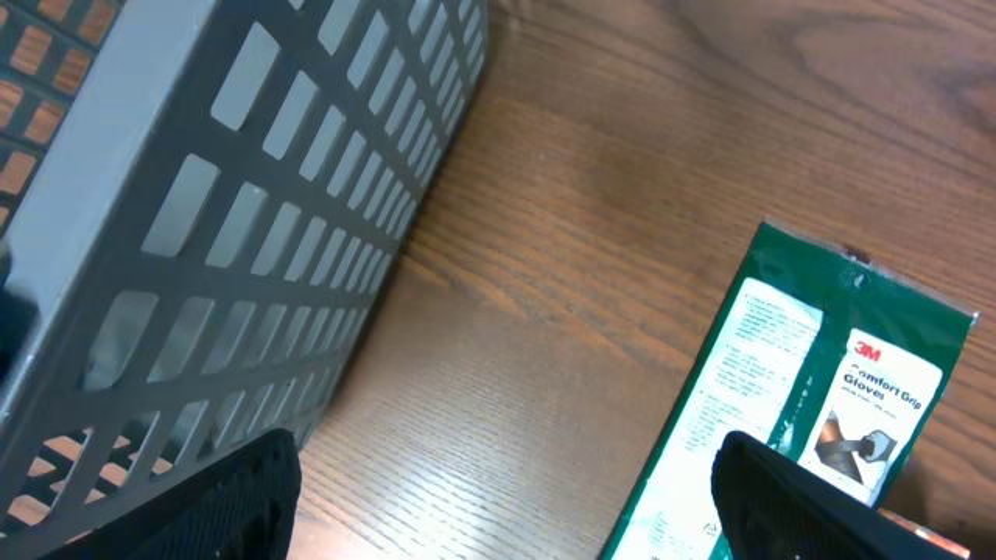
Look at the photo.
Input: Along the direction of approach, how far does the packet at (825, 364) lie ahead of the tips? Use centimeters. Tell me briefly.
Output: Roughly 18.4 cm ahead of the tips.
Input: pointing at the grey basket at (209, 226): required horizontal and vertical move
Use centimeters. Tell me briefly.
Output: Approximately 7.6 cm left and 2.7 cm up.
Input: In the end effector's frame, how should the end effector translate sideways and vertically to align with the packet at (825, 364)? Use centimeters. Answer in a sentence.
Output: Go 20.0 cm right and 11.0 cm down.
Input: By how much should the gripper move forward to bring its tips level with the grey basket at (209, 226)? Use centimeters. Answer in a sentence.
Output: That'd be 5.4 cm.
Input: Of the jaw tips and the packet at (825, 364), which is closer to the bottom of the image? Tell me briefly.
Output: The jaw tips are nearer the bottom of the image than the packet at (825, 364).
